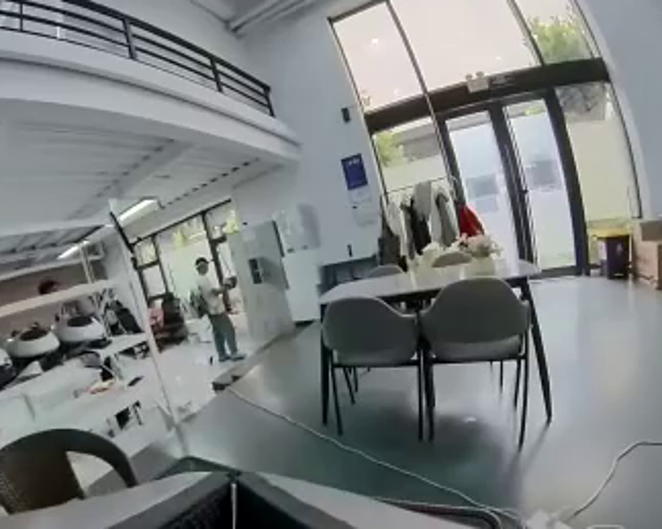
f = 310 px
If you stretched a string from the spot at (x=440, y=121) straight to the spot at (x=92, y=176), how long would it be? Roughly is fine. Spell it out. fifteen feet
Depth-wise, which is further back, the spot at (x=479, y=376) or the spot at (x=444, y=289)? the spot at (x=479, y=376)
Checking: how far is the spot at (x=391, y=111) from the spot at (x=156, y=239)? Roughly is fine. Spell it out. fifteen feet
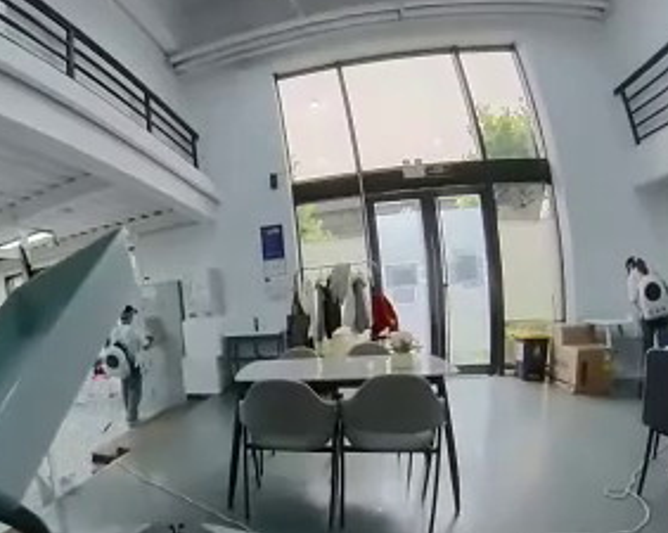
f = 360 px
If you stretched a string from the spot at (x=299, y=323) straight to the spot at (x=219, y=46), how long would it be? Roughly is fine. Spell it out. fourteen feet
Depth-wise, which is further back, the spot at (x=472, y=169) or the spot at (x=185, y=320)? the spot at (x=472, y=169)
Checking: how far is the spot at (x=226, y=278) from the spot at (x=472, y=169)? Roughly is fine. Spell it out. twelve feet
